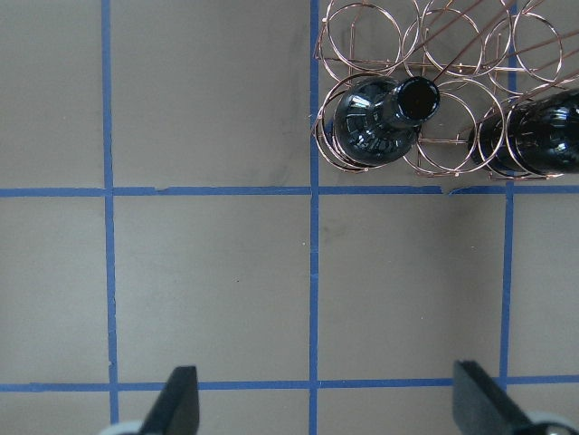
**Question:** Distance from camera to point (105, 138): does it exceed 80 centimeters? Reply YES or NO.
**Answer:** NO

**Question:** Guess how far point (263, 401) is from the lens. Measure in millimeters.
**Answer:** Approx. 519 millimeters

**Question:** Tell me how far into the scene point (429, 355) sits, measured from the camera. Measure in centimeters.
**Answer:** Approx. 52.0 centimeters

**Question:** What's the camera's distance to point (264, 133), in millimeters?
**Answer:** Approx. 497 millimeters

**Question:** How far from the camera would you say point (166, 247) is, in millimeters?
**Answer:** Approx. 503 millimeters

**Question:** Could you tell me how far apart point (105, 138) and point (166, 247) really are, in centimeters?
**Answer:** Approx. 14.7 centimeters

